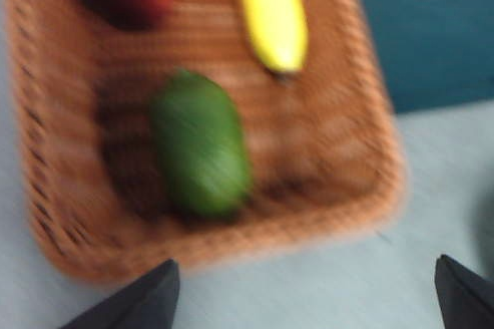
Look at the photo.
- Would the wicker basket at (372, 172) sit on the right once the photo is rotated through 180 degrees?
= no
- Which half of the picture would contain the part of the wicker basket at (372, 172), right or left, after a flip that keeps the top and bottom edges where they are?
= left
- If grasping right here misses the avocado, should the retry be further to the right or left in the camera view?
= left
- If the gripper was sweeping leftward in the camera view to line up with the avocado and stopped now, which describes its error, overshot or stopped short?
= stopped short
